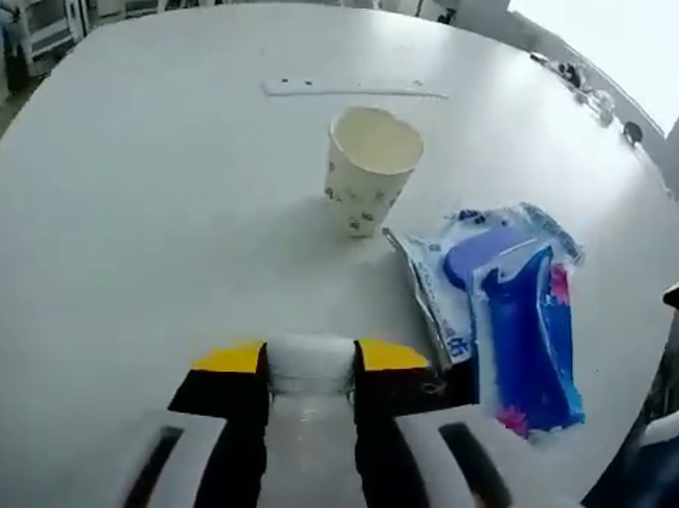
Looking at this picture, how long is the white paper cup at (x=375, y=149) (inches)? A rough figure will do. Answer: 4 in
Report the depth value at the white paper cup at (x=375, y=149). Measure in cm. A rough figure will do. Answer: 22 cm
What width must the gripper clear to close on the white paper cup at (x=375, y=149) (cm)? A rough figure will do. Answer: 5 cm
